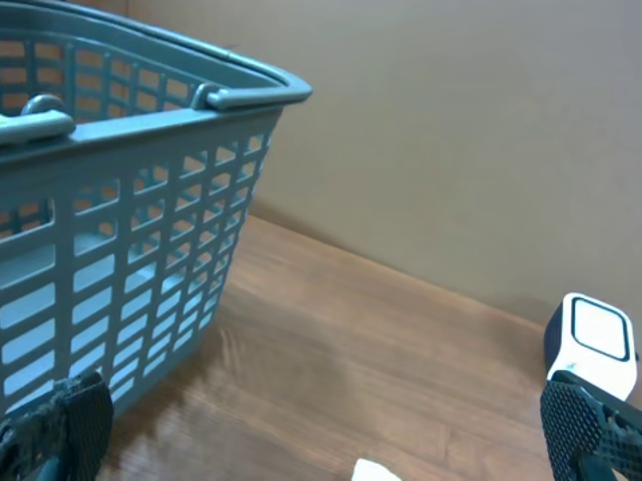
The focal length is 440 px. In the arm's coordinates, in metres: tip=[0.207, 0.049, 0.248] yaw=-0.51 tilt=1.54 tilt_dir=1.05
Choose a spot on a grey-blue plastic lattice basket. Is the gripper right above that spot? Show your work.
Grey-blue plastic lattice basket: pixel (75, 241)
Where the gripper would land: below the image
Error right in the image ≈ -0.113 m
Error up in the image ≈ 0.119 m
Image right, in the arm's axes = (cos(yaw), sin(yaw)) = (cos(-0.51), sin(-0.51)) = (0.873, -0.488)
Image up, in the arm's axes = (-sin(yaw), cos(yaw)) = (0.488, 0.873)
Move = error right × image right + error up × image up = -0.113 × (0.873, -0.488) + 0.119 × (0.488, 0.873) = (-0.041, 0.159) m
New position = tip + move = (0.207, 0.049) + (-0.041, 0.159) = (0.166, 0.208) m
Distance to move = √((-0.041)² + 0.159²) = 0.164 m
Lined up (within 0.02 m)? 0.164 ≥ 0.02, so no
